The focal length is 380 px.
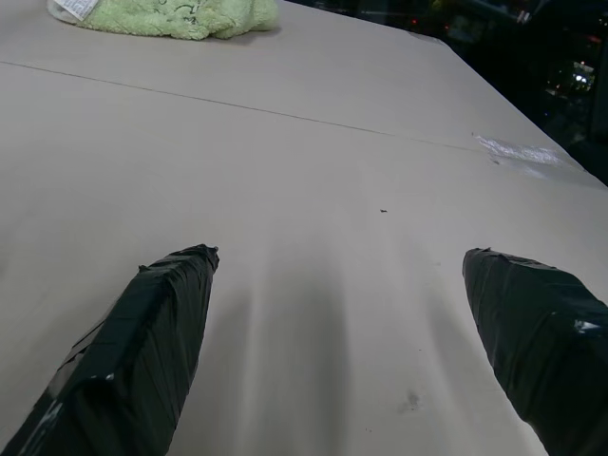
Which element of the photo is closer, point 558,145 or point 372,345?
point 372,345

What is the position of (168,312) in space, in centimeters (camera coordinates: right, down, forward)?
(-2.4, 1.6, 7.0)

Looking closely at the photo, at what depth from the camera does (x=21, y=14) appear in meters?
0.31

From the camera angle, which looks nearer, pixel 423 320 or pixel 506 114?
pixel 423 320

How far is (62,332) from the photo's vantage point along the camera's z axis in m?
0.12

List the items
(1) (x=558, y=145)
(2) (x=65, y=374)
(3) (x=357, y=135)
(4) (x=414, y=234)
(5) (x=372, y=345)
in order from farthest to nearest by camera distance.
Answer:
(1) (x=558, y=145), (3) (x=357, y=135), (4) (x=414, y=234), (5) (x=372, y=345), (2) (x=65, y=374)

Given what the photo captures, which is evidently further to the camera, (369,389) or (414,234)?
(414,234)

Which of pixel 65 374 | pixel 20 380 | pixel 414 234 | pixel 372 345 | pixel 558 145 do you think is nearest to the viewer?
pixel 65 374

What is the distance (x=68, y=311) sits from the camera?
12.2 cm

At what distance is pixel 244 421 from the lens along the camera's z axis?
10.7 cm

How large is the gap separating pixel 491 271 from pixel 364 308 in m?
0.07

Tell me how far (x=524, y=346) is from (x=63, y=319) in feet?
0.42

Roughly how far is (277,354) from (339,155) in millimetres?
158

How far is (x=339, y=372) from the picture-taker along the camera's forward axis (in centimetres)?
12.7

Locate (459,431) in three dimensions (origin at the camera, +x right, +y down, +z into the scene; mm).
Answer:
(53, 66, 119)

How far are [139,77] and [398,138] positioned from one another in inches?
7.95

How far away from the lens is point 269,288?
0.15m

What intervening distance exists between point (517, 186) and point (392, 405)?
0.764 ft

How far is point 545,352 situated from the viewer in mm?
67

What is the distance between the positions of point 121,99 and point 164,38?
136 millimetres

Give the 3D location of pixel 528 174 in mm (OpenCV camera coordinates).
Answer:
(194, -44, 309)

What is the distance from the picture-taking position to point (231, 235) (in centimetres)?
16.6

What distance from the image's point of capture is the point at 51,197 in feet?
0.52
